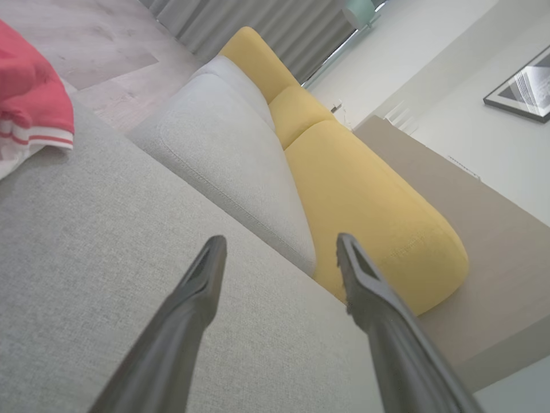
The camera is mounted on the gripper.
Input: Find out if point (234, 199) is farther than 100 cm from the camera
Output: No.
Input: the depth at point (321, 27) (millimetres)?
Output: 3398 mm.
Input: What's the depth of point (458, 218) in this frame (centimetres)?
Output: 97.0 cm.
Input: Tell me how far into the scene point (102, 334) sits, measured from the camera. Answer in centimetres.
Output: 19.3 cm.
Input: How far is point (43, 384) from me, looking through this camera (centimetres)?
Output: 15.2 cm.
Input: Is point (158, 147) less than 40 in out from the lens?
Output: Yes.
